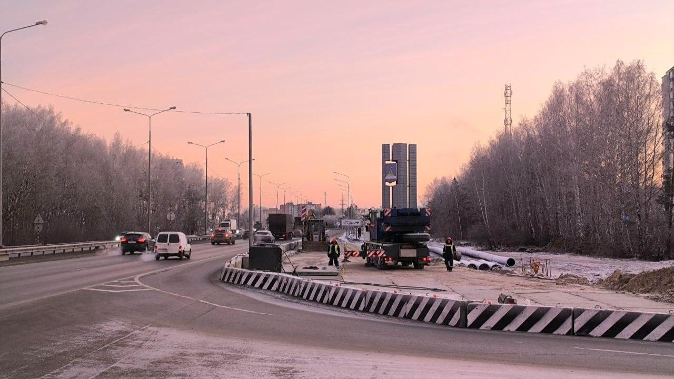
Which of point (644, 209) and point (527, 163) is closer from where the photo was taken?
point (644, 209)

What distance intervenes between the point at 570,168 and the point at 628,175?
6.05 meters

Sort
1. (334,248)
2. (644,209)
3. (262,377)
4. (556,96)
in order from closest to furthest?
(262,377) < (334,248) < (644,209) < (556,96)

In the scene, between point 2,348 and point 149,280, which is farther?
point 149,280

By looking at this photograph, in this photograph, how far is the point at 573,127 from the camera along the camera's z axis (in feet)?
186

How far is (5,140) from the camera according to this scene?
56.1 m

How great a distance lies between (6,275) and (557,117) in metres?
52.2

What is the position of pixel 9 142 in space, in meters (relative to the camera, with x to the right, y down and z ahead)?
(-32.07, -4.57, 56.22)

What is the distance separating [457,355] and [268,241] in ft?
161

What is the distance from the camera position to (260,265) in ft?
82.8

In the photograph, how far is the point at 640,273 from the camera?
76.4ft

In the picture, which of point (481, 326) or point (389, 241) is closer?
point (481, 326)

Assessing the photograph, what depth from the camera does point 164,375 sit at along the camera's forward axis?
796 centimetres

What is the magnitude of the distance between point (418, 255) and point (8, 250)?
25808 mm

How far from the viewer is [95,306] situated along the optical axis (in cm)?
1527

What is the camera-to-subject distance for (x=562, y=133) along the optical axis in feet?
188

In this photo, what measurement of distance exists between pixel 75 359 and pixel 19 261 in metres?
30.2

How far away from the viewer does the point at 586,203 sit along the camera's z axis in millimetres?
55562

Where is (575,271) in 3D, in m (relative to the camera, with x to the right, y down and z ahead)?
(14.73, 5.06, 35.47)

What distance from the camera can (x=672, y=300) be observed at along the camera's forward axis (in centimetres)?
1720

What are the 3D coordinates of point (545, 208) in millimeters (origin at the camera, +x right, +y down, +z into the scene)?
(25204, 2326, 69438)

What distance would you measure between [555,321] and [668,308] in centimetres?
524

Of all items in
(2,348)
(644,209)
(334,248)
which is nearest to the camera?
(2,348)
